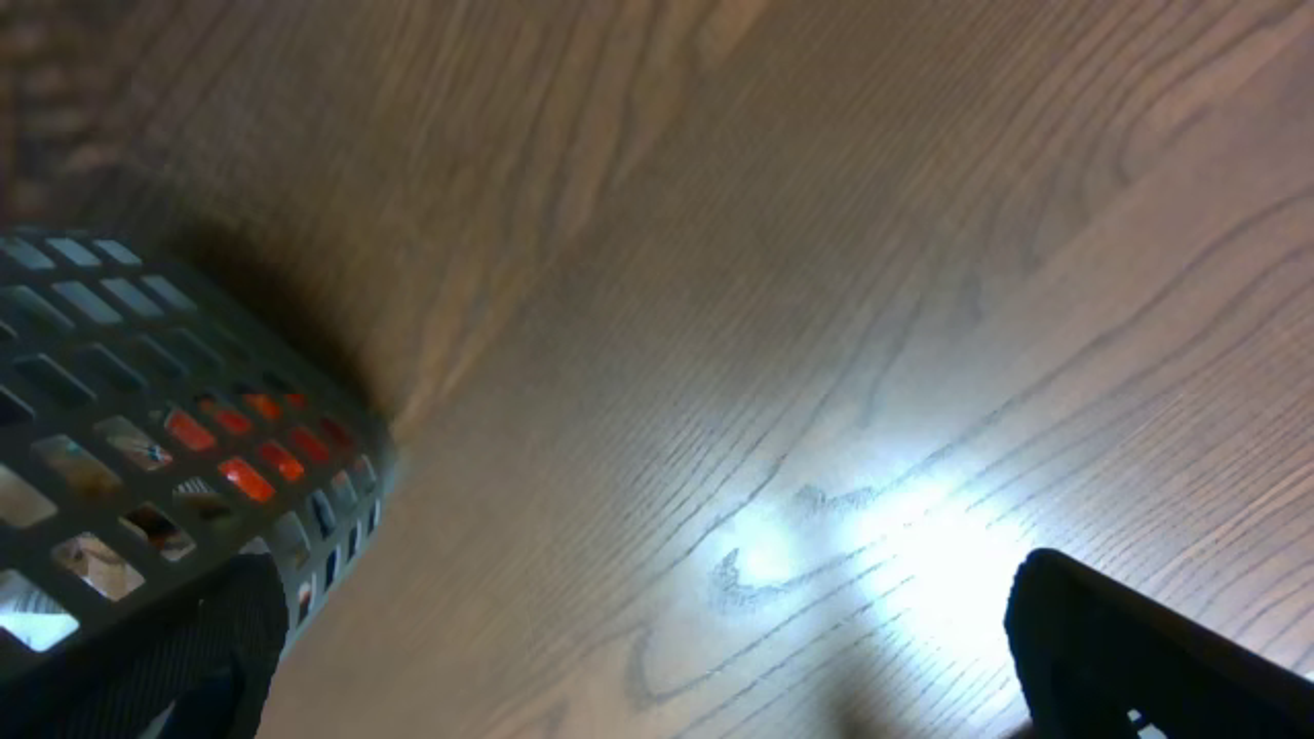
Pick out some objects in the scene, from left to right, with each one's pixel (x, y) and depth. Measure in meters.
- gray plastic basket: [155, 434]; 0.253 m
- red object: [179, 423]; 0.266 m
- red object: [249, 481]; 0.273 m
- red object: [272, 452]; 0.295 m
- red object: [300, 438]; 0.317 m

